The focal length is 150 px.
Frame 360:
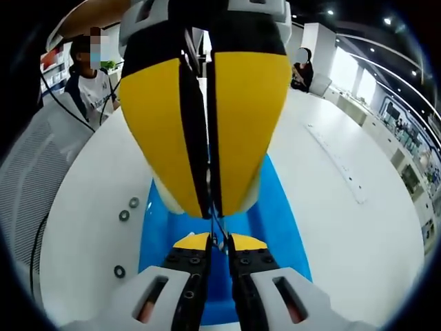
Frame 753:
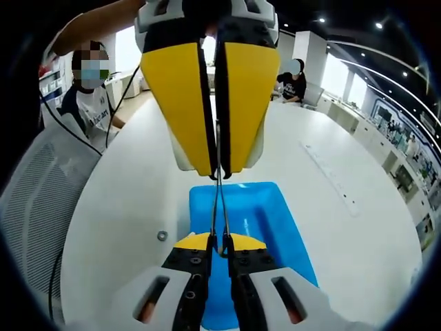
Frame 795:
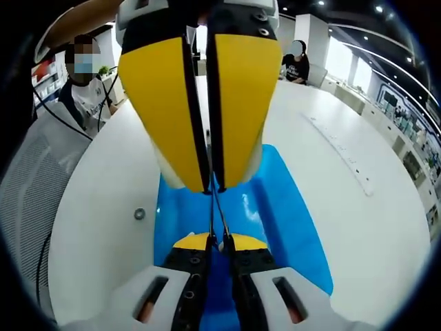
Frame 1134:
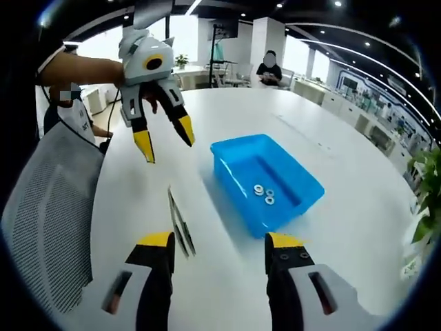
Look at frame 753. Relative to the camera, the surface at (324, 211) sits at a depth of 225 mm.
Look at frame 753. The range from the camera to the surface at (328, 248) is 168 mm.
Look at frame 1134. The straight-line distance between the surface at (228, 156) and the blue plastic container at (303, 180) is 141 mm.
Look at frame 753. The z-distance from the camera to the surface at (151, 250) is 156 mm.
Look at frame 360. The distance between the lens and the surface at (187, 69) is 33 mm.
